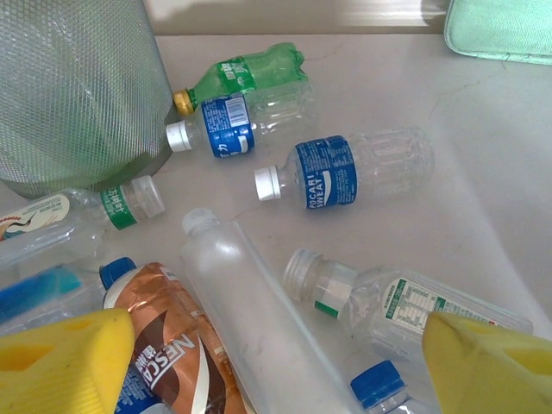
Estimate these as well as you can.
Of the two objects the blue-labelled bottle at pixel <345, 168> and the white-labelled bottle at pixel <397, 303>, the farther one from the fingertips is the blue-labelled bottle.
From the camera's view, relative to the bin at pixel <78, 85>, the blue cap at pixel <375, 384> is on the right.
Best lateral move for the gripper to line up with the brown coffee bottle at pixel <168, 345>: left.
